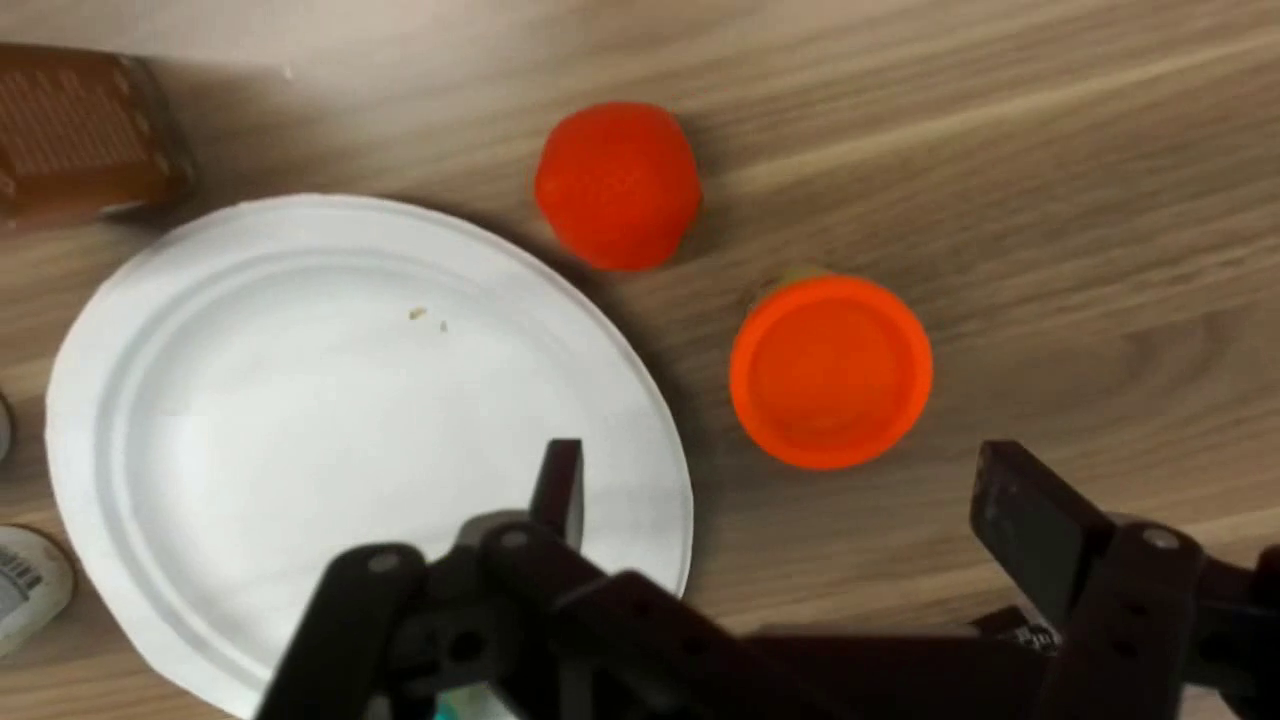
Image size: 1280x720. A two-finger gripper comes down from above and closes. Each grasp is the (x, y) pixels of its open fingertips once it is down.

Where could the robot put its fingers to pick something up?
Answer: [[701, 401], [930, 282]]

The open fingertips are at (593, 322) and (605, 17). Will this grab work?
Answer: Yes

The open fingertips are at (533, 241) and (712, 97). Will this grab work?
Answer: Yes

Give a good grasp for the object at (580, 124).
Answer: [[521, 117], [717, 242]]

